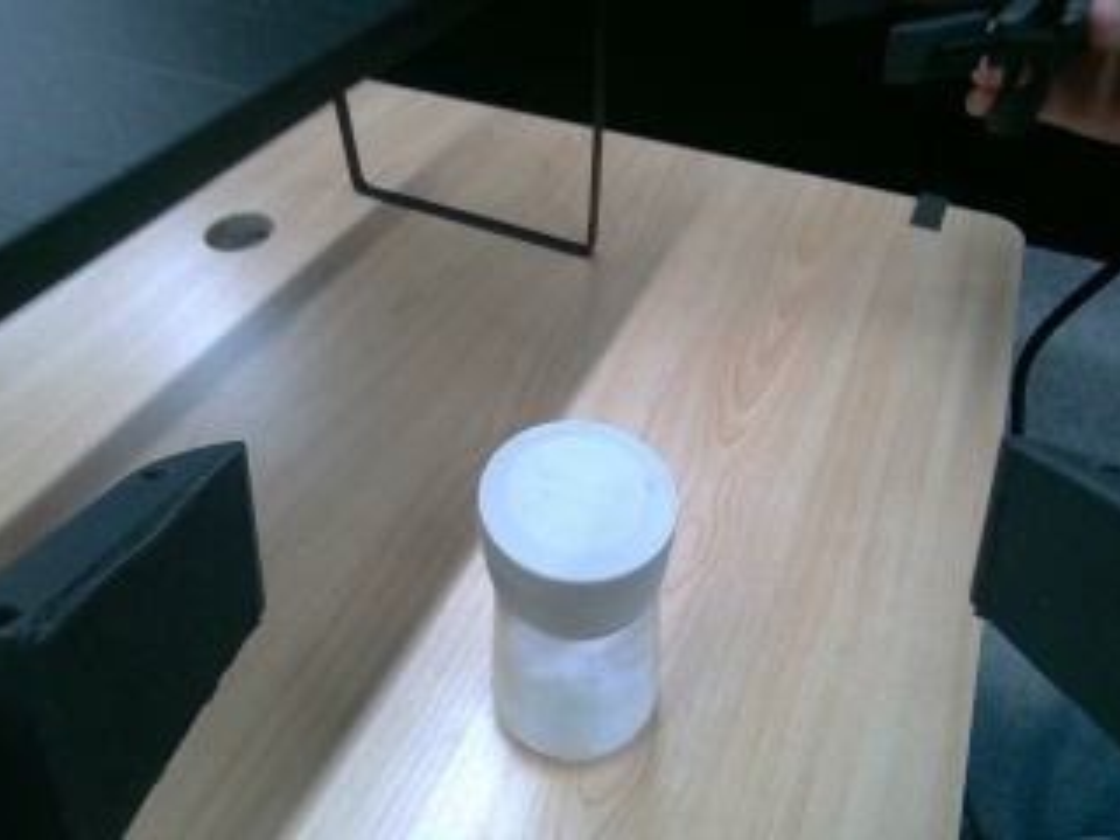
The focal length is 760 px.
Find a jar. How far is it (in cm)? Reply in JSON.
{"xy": [575, 582], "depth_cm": 21.1}
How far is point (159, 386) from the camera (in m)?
0.433
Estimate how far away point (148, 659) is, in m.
0.069
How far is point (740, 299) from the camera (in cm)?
47.4
